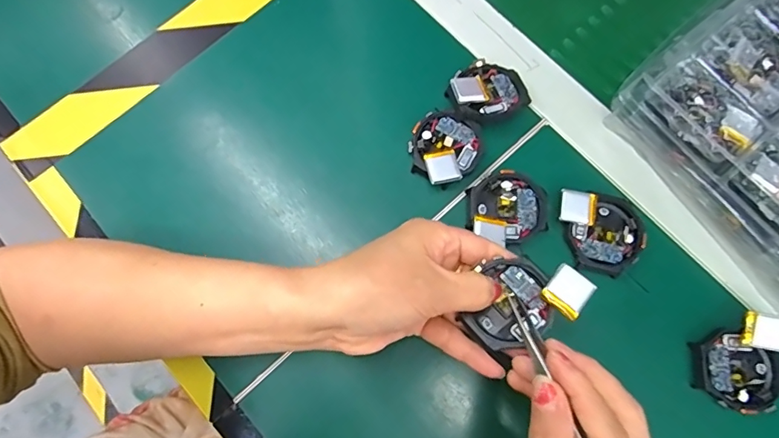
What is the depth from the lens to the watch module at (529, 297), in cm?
25.6
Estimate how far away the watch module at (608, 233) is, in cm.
30.6
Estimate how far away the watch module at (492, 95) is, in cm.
32.6
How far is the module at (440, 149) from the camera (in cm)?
32.0
